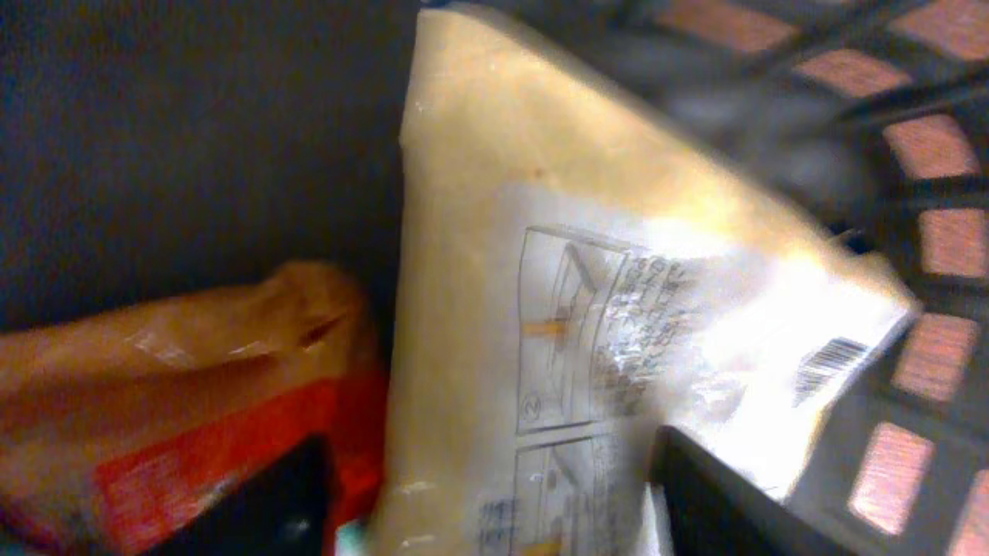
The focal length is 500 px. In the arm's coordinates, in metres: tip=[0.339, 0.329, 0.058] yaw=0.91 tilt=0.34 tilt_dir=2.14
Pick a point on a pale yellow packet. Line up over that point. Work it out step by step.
Pale yellow packet: pixel (587, 278)
Spot straight below the gripper: (492, 456)
Offset right in the picture ≈ 0.016 m
Offset up in the picture ≈ 0.034 m
Picture right, in the arm's axes = (cos(yaw), sin(yaw)) = (cos(0.91), sin(0.91)) = (0.614, 0.790)
Picture up, in the arm's axes = (-sin(yaw), cos(yaw)) = (-0.790, 0.614)
Move = offset right × picture right + offset up × picture up = 0.016 × (0.614, 0.790) + 0.034 × (-0.790, 0.614) = (-0.017, 0.034) m
Target = tip + move = (0.339, 0.329) + (-0.017, 0.034) = (0.322, 0.363) m
Length of the move = √((-0.017)² + 0.034²) = 0.038 m
Lined up to begin with (within 0.02 m)? 0.038 ≥ 0.02, so no
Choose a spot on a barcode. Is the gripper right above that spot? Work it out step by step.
Barcode: pixel (830, 368)
Spot straight below the gripper: (492, 456)
Offset right in the picture ≈ 0.086 m
Offset up in the picture ≈ 0.008 m
Picture right, in the arm's axes = (cos(yaw), sin(yaw)) = (cos(0.91), sin(0.91)) = (0.614, 0.790)
Picture up, in the arm's axes = (-sin(yaw), cos(yaw)) = (-0.790, 0.614)
Move = offset right × picture right + offset up × picture up = 0.086 × (0.614, 0.790) + 0.008 × (-0.790, 0.614) = (0.046, 0.073) m
Target = tip + move = (0.339, 0.329) + (0.046, 0.073) = (0.385, 0.402) m
Length of the move = √(0.046² + 0.073²) = 0.086 m
Lined up (within 0.02 m)? 0.086 ≥ 0.02, so no
